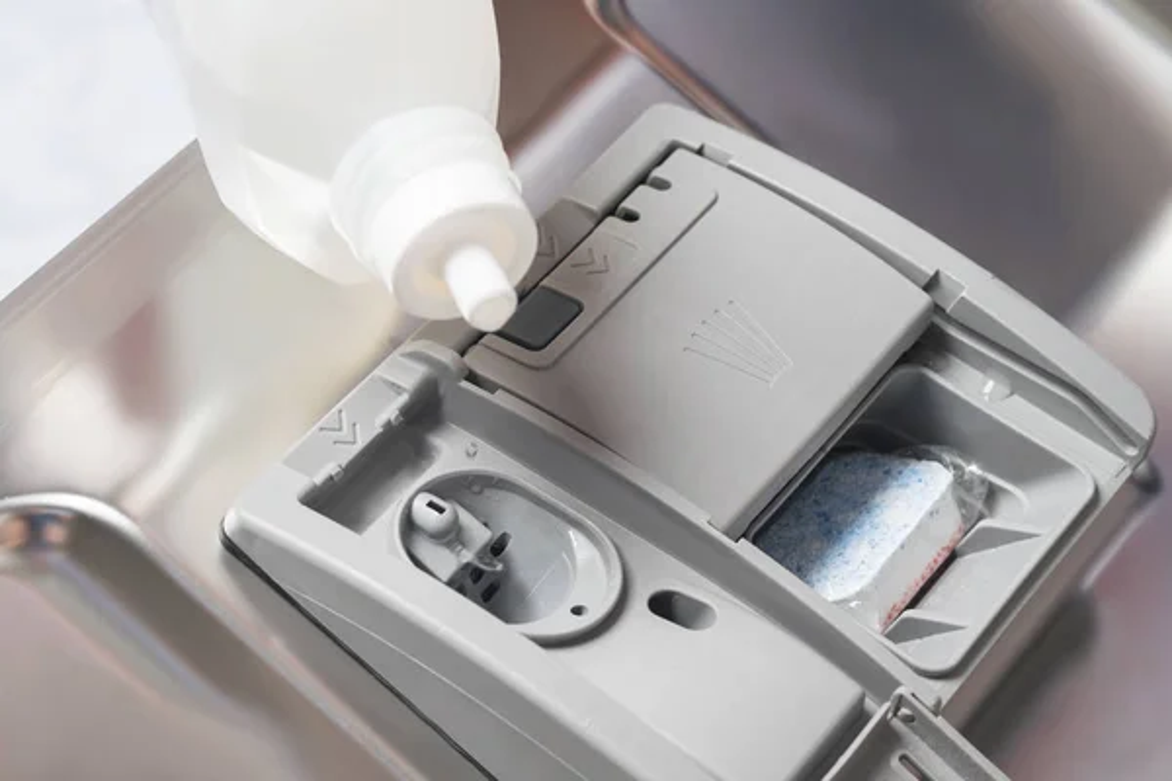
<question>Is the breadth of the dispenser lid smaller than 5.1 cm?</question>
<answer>no</answer>
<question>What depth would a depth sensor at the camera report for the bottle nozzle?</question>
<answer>37.0 cm</answer>
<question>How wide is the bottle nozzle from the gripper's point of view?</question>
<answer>0.9 cm</answer>
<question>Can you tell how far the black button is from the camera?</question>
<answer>42.1 cm</answer>
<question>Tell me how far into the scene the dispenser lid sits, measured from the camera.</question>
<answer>41.8 cm</answer>
